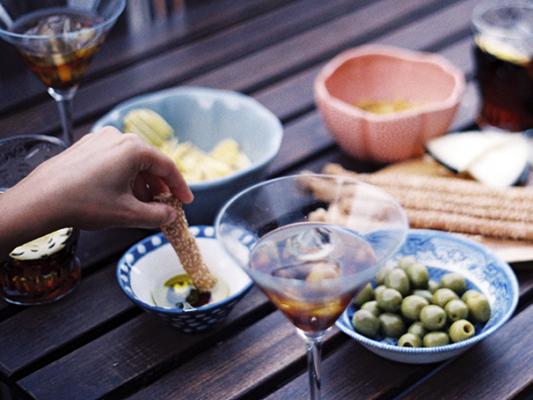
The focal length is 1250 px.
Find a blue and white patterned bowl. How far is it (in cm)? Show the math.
Position in the image: (439, 264)
Opposite edges: (368, 349), (497, 257)
Size in pixels = sqrt((497 - 368)**2 + (349 - 257)**2) = 158 px
True size ~ 10.7 cm
Depth = focal length * true size / size in pixels = 1250 * 10.7 / 158 = 84.7 cm
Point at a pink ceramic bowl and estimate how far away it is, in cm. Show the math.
Position in the image: (388, 87)
Opposite edges: (316, 103), (462, 94)
Size in pixels = sqrt((462 - 316)**2 + (103 - 94)**2) = 146 px
True size ~ 12.0 cm
Depth = focal length * true size / size in pixels = 1250 * 12.0 / 146 = 102.7 cm
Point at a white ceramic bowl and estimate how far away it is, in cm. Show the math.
Position in the image: (207, 132)
Opposite edges: (140, 95), (266, 169)
Size in pixels = sqrt((266 - 140)**2 + (169 - 95)**2) = 146 px
True size ~ 11.3 cm
Depth = focal length * true size / size in pixels = 1250 * 11.3 / 146 = 96.7 cm
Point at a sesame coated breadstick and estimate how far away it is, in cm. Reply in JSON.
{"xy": [493, 223], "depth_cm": 89.3}
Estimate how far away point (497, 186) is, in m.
0.947
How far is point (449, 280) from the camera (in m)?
0.835
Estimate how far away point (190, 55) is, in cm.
112.0
